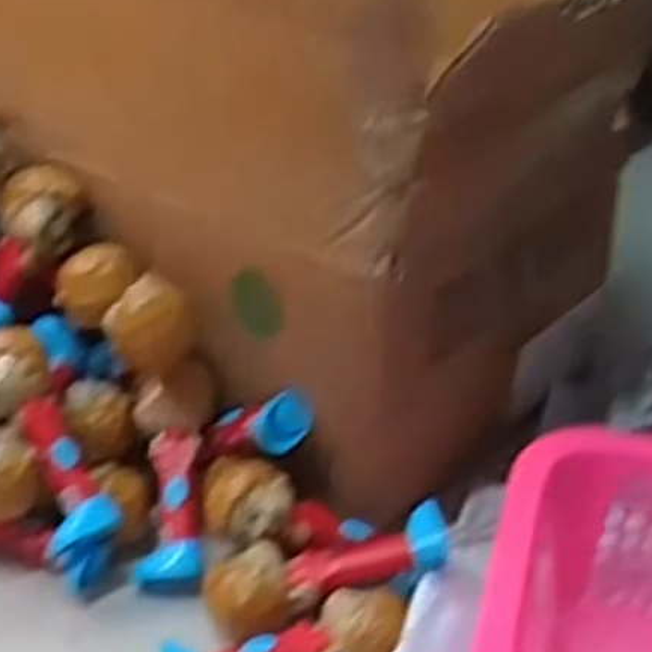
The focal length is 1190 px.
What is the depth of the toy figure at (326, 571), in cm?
61.3
